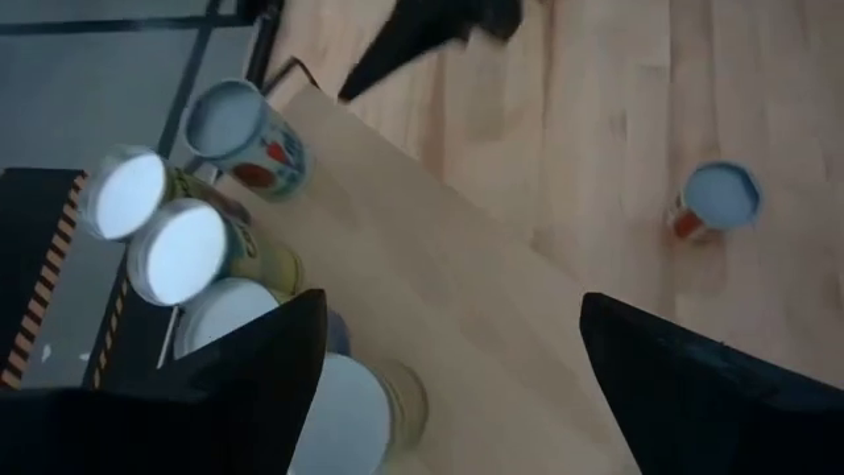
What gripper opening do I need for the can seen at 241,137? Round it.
6 cm
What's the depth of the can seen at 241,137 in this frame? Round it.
29 cm
